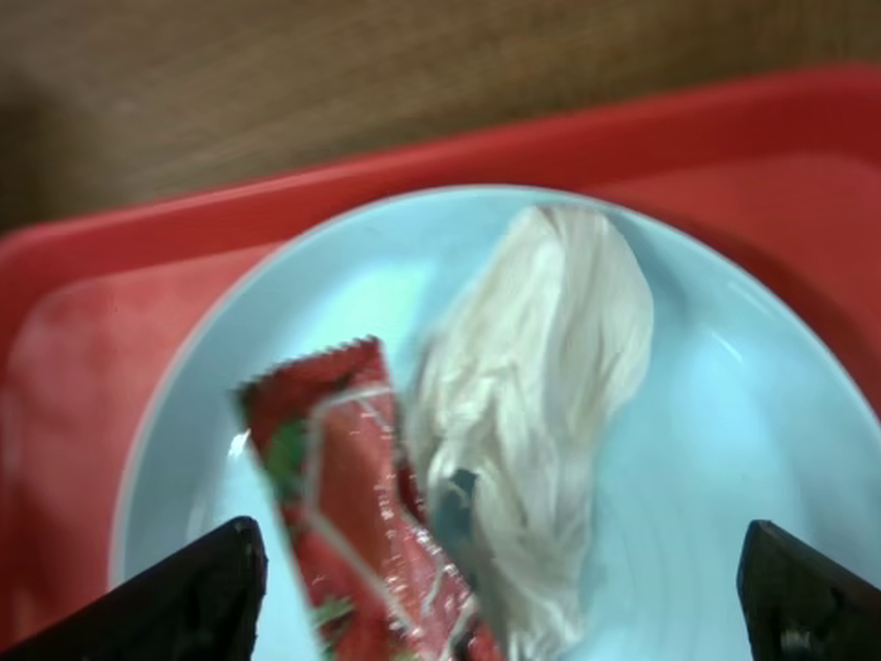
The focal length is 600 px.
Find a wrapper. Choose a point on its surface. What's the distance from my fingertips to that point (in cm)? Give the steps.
Where the fingertips would meet: pixel (499, 548), depth: about 9.5 cm
Wrapper: pixel (351, 515), depth: about 12.5 cm
Ahead = object depth - fingertip depth = 12.5 - 9.5 = 3.0 cm
Right of the fingertips: about -3.1 cm
Down from the fingertips: about 0.4 cm
Distance = sqrt(ahead^2 + right^2 + down^2) = sqrt(3.0^2 + (-3.1)^2 + 0.4^2) = 4.3 cm
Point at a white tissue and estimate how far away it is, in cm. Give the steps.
Pixel: (535, 397)
Edges: (474, 590), (571, 206)
Span in pixels = sqrt((571 - 474)^2 + (590 - 206)^2) = 396 px
Physical span: about 8.5 cm
Distance = focal length * physical span / span in pixels = 600 * 8.5 / 396 = 12.9 cm
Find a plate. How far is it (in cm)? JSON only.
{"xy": [782, 458], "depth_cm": 12.7}
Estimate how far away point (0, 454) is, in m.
0.187
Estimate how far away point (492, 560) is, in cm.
12.7
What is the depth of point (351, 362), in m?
0.126
